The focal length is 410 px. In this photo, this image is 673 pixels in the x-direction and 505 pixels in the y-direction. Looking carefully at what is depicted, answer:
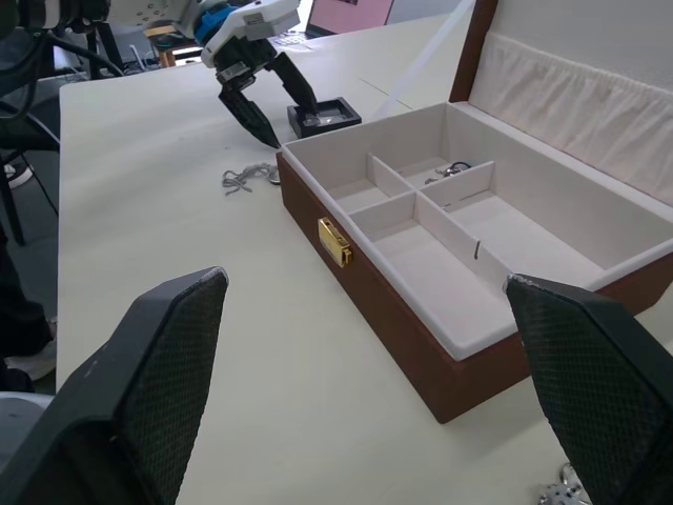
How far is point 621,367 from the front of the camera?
2.51 inches

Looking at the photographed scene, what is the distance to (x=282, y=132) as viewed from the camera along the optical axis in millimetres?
464

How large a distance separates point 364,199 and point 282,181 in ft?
0.233

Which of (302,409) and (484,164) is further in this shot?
(484,164)

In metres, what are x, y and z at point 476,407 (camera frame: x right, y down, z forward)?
(0.075, 0.082, 0.215)

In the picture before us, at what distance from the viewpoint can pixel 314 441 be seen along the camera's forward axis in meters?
0.206

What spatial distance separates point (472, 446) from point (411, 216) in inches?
6.77

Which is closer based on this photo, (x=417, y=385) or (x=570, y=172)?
(x=417, y=385)

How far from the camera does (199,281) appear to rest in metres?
0.087

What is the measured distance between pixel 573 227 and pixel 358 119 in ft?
0.803

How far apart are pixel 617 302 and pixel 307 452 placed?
0.555 ft

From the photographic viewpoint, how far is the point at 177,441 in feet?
0.235

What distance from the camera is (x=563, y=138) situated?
0.300 m

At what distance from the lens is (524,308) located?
0.307ft

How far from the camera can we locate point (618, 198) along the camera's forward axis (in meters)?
0.252

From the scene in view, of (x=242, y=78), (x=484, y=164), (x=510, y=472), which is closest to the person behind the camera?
(x=510, y=472)

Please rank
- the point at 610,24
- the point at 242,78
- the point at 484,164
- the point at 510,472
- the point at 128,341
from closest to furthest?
the point at 128,341, the point at 510,472, the point at 610,24, the point at 484,164, the point at 242,78

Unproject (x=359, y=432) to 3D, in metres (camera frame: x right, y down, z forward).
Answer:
(0.012, 0.092, 0.209)

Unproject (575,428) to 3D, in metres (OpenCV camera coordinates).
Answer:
(0.045, 0.033, 0.076)

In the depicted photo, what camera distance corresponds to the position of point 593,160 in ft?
0.932

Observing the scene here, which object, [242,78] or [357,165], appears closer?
[357,165]

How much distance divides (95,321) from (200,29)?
0.984ft

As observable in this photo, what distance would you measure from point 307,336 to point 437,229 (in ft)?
0.406
